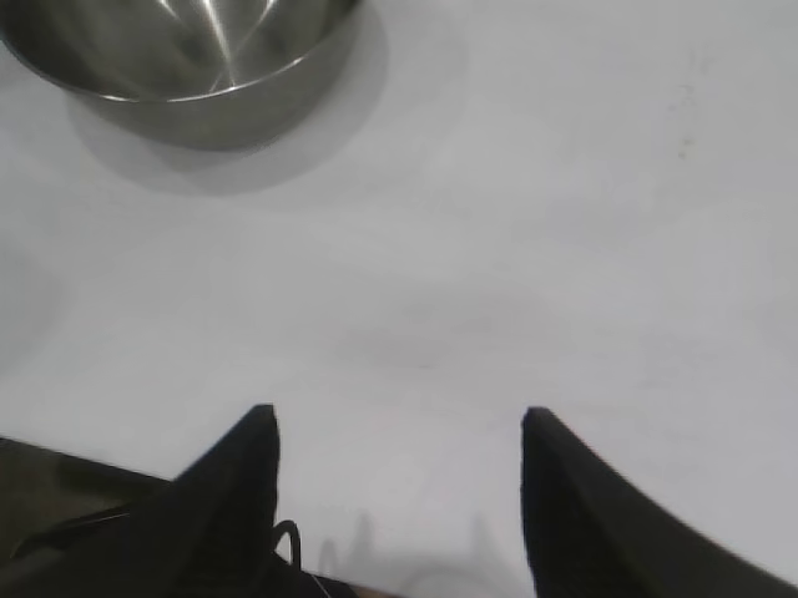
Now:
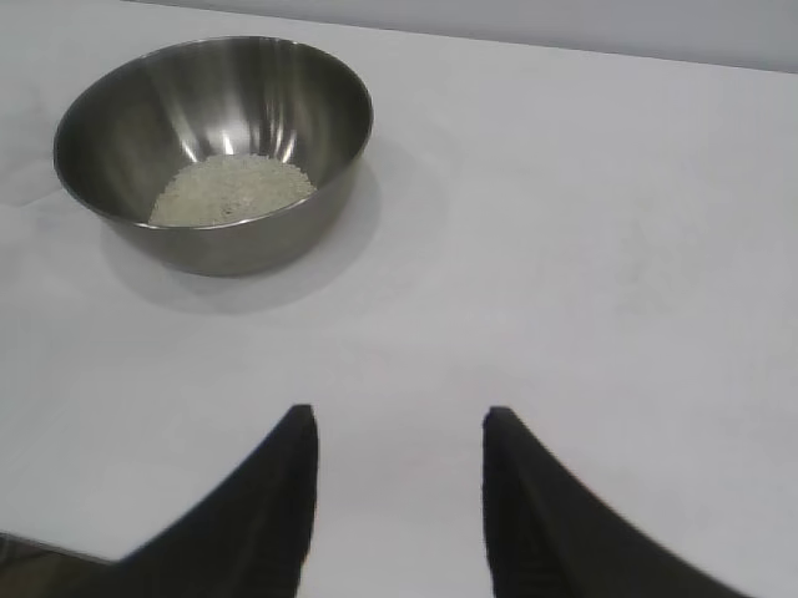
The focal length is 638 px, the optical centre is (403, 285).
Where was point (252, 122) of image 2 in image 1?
out of view
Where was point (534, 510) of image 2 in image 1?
on the gripper
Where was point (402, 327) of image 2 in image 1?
[414, 209]
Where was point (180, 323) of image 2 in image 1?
[165, 207]
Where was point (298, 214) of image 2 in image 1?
[289, 79]
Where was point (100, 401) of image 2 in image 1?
[86, 297]
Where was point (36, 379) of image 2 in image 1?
[15, 273]
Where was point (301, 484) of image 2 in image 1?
on the gripper
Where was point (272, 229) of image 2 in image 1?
[259, 98]
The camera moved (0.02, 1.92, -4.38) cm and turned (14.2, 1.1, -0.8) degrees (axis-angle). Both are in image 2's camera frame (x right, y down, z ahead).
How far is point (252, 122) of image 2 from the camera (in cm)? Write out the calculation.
Same point in image 1: out of view, so can't triangulate
Depth by eye ≈ 47.6 cm
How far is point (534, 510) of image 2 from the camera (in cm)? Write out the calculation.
Same point in image 1: it moves with the camera, so can't triangulate
Depth by eye ≈ 8.6 cm
